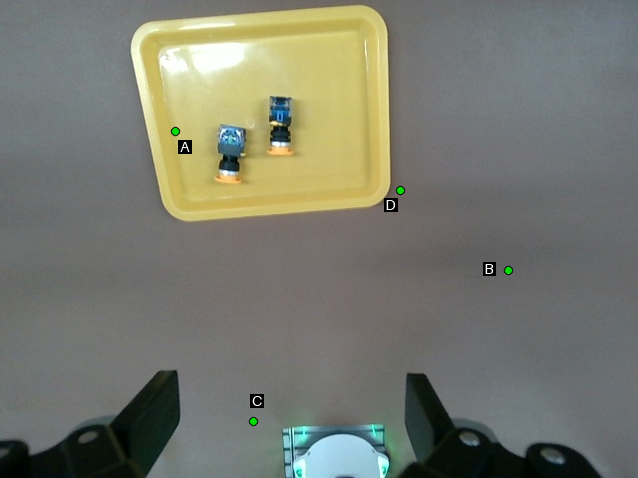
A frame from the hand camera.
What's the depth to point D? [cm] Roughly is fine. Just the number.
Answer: 59
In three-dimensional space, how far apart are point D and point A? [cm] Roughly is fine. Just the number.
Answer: 34
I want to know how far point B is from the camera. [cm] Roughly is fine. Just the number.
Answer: 64
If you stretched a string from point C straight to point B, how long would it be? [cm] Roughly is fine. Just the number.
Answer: 53
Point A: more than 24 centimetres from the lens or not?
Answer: Yes.
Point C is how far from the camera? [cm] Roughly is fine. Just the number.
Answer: 72
